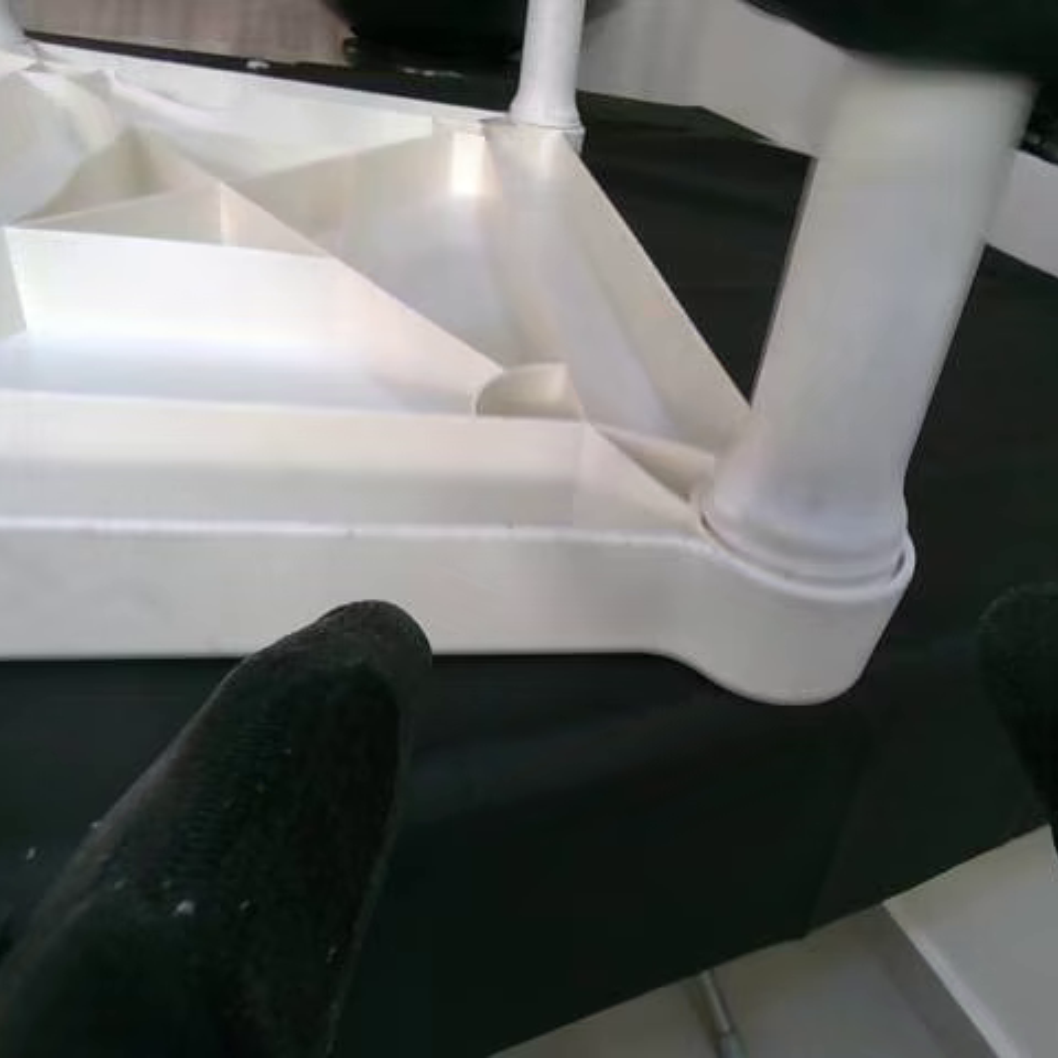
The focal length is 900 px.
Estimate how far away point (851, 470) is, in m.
0.194
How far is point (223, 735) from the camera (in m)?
0.067
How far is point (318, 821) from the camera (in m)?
0.068
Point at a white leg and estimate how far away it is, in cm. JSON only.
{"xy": [803, 497], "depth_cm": 19.6}
